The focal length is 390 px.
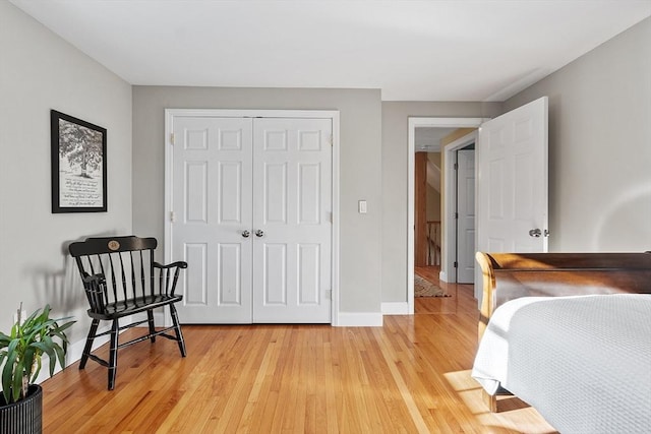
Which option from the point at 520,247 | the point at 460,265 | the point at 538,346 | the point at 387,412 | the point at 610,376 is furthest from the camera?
the point at 460,265

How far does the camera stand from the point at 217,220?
3779 millimetres

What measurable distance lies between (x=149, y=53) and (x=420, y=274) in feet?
17.6

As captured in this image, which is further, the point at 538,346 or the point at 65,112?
the point at 65,112

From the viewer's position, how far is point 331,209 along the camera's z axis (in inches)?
150

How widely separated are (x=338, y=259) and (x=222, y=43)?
82.5 inches

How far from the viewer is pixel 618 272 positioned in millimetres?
2148

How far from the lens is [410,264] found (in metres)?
4.22

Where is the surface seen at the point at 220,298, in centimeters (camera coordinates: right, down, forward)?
(-101, 78, 379)

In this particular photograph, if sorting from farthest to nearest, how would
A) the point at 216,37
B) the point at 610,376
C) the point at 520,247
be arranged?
the point at 520,247
the point at 216,37
the point at 610,376

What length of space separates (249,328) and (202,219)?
3.72ft

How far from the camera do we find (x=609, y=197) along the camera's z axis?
109 inches

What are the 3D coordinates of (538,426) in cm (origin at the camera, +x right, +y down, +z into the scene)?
(108, 106, 200)

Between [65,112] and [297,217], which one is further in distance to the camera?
[297,217]

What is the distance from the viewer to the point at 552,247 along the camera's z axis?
3441 millimetres

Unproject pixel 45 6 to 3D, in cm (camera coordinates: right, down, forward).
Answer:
(-165, -124, 232)

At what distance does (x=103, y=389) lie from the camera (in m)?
2.44

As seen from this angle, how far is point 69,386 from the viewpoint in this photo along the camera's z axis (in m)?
2.48

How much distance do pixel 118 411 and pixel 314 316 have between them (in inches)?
76.1

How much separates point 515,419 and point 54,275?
117 inches

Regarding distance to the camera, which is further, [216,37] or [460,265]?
[460,265]

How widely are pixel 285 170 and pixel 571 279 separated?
2509 mm

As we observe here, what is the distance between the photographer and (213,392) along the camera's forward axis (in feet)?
7.84
